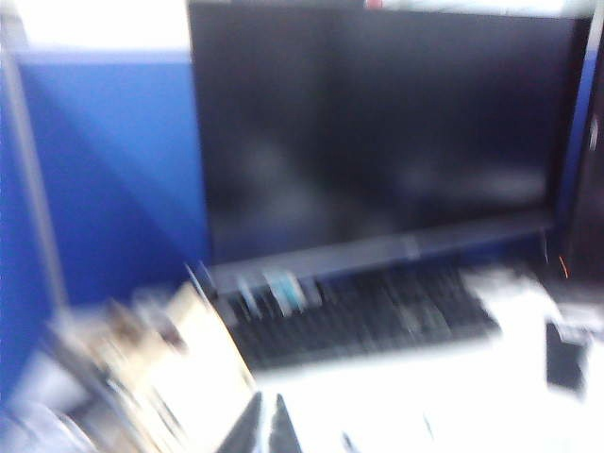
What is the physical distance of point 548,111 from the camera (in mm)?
677

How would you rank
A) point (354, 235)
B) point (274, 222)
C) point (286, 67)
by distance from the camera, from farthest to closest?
point (354, 235), point (274, 222), point (286, 67)

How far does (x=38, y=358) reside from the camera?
0.611 metres

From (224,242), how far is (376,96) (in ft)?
0.886

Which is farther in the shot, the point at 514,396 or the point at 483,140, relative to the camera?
the point at 483,140

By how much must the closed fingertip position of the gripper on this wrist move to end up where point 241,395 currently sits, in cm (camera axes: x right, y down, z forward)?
(-7.5, 16.8, 43.1)

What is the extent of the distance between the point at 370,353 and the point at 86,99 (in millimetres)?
543

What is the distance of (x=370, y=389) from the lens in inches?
22.77

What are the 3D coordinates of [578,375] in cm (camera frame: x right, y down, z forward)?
(37.5, 20.7, 60.2)

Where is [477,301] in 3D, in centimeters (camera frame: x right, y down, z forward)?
(27.0, 11.9, 69.6)

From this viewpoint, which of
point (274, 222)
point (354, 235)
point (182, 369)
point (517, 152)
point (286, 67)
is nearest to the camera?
point (182, 369)

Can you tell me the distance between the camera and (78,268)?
2.289 feet

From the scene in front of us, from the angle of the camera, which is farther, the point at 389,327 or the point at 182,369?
the point at 389,327

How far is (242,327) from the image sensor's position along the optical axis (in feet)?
2.127

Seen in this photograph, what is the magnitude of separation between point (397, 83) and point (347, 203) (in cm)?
16.9

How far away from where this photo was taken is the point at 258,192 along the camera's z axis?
0.535 metres

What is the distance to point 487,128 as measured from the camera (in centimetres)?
64.2

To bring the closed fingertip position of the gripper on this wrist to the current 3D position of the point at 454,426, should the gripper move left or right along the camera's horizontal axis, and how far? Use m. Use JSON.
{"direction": "right", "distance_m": 0.183}

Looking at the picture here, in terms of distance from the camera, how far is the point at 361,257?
0.633m

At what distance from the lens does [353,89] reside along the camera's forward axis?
53.9 centimetres

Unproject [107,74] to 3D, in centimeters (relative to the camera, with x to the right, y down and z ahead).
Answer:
(-29.0, -22.0, 61.7)

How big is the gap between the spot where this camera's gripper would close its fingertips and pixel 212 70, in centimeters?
44.2

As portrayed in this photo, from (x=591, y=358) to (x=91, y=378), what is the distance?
0.675 m

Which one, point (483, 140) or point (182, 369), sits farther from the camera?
point (483, 140)

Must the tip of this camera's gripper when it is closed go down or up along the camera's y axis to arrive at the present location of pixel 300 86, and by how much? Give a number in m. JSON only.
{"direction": "up", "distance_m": 0.207}

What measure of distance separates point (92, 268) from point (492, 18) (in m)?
0.708

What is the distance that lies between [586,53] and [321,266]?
1.726 ft
